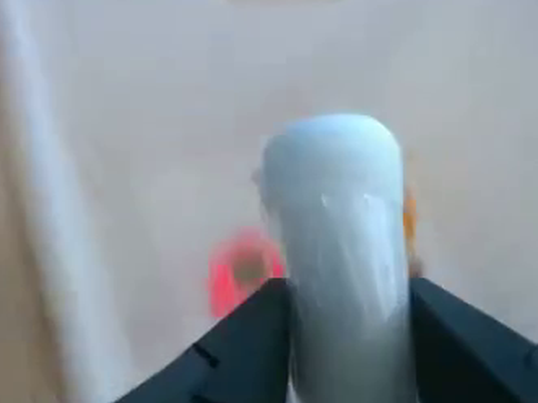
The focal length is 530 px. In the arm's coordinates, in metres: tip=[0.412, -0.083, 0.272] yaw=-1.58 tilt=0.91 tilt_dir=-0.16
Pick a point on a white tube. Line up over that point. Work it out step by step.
White tube: pixel (337, 234)
Spot straight below the gripper: (360, 310)
Error right in the image: about -0.010 m
Error up in the image: about 0.006 m
Image right, in the arm's axes = (cos(yaw), sin(yaw)) = (cos(-1.58), sin(-1.58)) = (-0.009, -1.000)
Image up, in the arm's axes = (-sin(yaw), cos(yaw)) = (1.000, -0.009)
Move = error right * image right + error up * image up = -0.010 * (-0.009, -1.000) + 0.006 * (1.000, -0.009) = (0.006, 0.010) m
Target = tip + move = (0.412, -0.083) + (0.006, 0.010) = (0.418, -0.073) m
Distance to move = sqrt(0.006^2 + 0.010^2) = 0.012 m
Lined up before the move (within 0.02 m)? 0.012 < 0.02, so yes
